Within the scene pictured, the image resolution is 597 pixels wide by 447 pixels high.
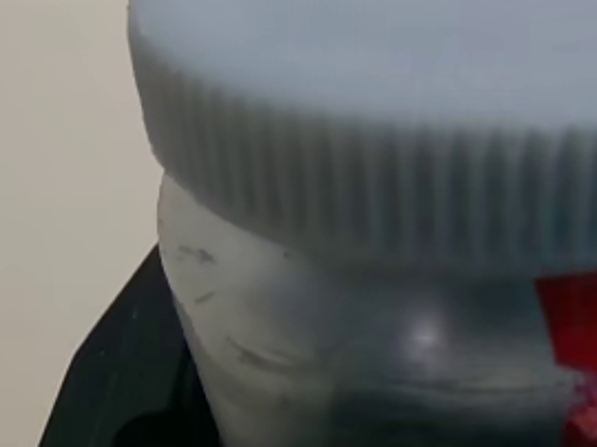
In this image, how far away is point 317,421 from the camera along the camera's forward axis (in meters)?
0.07

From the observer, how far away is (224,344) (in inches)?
2.97

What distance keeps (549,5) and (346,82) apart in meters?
0.02

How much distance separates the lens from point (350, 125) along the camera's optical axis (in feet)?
0.19

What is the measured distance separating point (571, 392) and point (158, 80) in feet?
0.13

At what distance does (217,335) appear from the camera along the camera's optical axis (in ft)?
0.25

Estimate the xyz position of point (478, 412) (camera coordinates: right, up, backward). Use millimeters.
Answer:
(14, -14, -65)

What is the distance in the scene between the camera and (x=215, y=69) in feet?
0.21

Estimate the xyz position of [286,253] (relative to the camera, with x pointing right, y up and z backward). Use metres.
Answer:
(-0.001, -0.002, -0.068)

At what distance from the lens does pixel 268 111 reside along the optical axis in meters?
0.06

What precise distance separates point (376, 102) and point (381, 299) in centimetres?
1.6

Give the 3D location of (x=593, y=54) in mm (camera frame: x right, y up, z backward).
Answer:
(21, 12, -61)

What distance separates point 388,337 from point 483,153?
0.02 meters

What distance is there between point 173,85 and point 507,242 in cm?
2.8

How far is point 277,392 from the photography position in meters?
0.07

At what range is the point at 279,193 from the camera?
0.06 metres

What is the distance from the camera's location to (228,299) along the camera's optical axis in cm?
7.4
